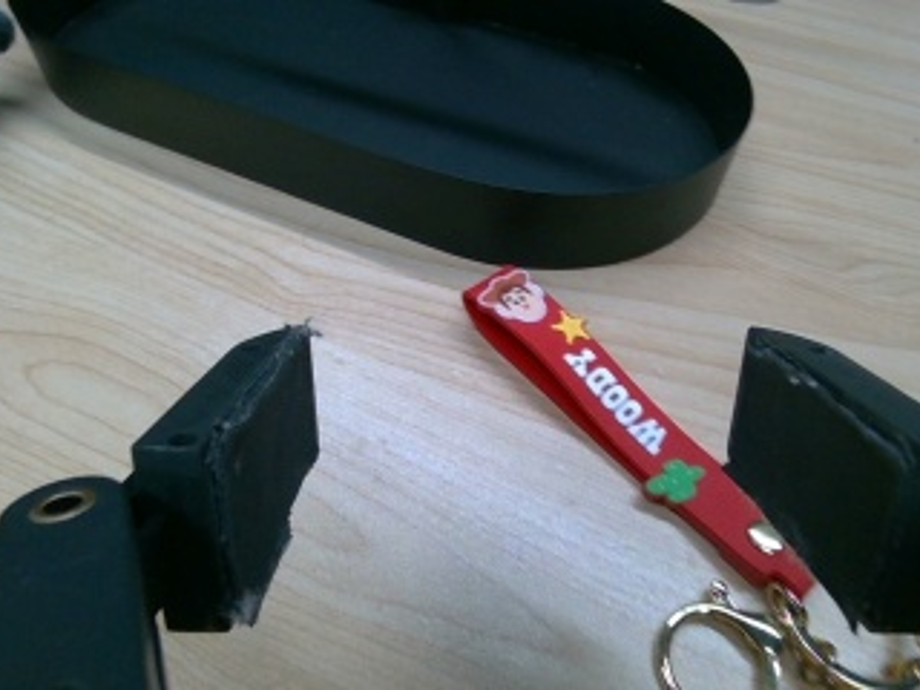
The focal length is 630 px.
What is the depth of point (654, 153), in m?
0.24
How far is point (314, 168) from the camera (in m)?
0.20
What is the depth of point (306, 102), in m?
0.25
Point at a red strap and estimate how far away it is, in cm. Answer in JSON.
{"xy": [539, 337], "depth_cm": 16.4}
